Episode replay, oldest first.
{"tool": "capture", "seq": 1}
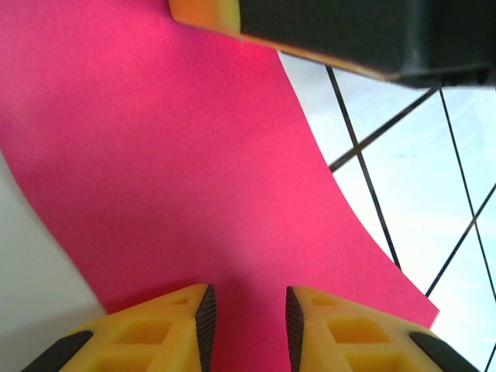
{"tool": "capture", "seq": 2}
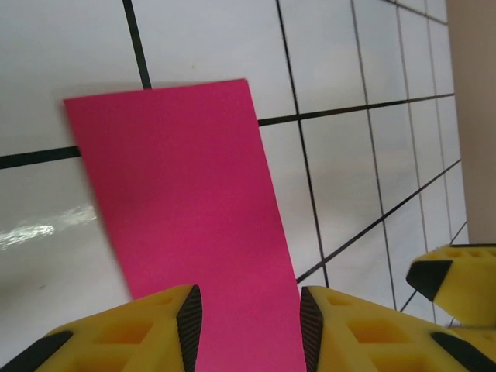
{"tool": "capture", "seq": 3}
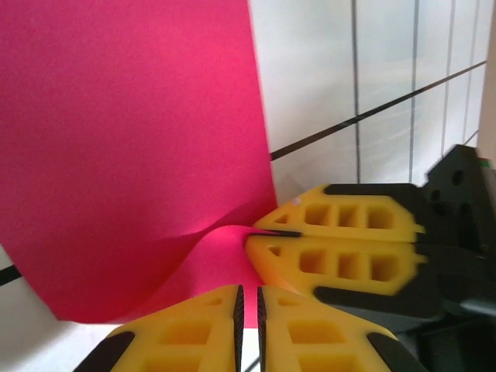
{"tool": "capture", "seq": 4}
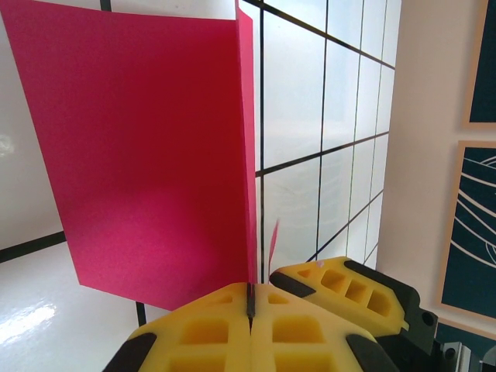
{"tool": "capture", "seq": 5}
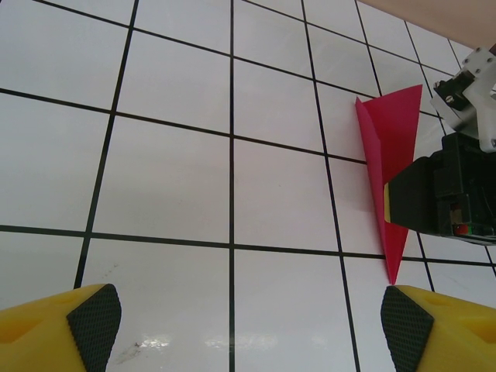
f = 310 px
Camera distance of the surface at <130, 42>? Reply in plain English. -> Roughly 0.277 m.
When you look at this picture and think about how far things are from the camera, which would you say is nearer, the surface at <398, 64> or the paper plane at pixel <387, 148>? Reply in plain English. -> Closer: the paper plane at pixel <387, 148>
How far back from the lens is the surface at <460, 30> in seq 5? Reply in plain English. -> Maybe 0.551 m.
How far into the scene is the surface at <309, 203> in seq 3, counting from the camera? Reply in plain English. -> 0.130 m or so.
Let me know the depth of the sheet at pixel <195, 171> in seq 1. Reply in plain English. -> 0.095 m.
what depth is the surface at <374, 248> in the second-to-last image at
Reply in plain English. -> The depth is 0.546 m.
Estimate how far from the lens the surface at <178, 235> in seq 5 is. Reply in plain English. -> 0.221 m from the camera.
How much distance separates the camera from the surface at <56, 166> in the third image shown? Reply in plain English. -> About 0.081 m from the camera.
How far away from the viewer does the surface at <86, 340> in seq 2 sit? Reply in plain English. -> Depth: 0.061 m.
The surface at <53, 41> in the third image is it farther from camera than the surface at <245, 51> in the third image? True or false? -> false
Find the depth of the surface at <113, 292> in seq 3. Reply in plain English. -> Its depth is about 0.097 m.
